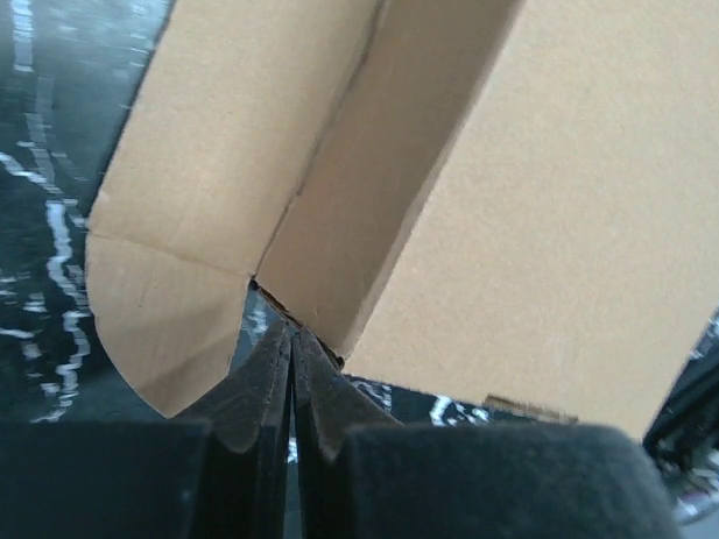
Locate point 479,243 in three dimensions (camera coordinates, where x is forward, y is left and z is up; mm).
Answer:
(149, -34, 7)

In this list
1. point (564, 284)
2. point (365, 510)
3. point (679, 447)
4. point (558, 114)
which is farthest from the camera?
point (679, 447)

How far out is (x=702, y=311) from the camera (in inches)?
8.83

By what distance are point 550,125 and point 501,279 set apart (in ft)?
0.152

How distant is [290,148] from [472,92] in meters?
0.063

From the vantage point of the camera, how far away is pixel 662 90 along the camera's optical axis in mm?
170

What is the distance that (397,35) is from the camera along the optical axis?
0.161m

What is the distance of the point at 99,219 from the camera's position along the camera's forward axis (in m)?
0.143

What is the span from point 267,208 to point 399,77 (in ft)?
0.196

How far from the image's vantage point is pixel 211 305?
173 mm

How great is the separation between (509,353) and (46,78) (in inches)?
6.30

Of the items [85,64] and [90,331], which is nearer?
[85,64]

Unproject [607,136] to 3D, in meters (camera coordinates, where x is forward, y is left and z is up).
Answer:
(0.163, -0.075, 0.041)

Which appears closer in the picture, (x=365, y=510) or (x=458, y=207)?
(x=365, y=510)

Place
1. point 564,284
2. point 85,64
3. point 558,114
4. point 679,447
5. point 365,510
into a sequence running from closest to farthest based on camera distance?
1. point 365,510
2. point 85,64
3. point 558,114
4. point 564,284
5. point 679,447

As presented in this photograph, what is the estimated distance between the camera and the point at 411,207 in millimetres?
138

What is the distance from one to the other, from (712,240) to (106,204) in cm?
22.3

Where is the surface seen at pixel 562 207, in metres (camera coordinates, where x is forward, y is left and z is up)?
(0.162, -0.061, 0.019)

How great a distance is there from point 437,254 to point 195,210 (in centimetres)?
7.8

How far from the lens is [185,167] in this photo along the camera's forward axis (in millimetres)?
153

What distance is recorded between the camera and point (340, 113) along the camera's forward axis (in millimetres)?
172

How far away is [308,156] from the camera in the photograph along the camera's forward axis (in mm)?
175

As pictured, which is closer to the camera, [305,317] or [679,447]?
[305,317]
